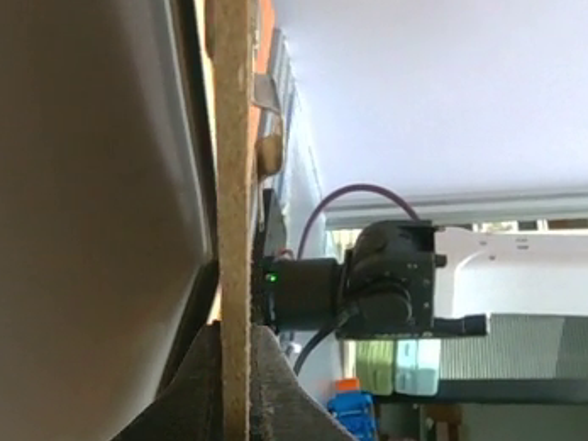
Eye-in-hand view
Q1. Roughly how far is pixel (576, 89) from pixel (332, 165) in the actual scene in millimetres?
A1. About 299 millimeters.

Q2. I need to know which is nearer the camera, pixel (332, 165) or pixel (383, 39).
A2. Pixel (383, 39).

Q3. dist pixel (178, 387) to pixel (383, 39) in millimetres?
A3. About 744 millimeters.

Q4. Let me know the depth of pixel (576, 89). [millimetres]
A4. About 839 millimeters.

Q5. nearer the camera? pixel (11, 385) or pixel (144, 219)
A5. Pixel (11, 385).

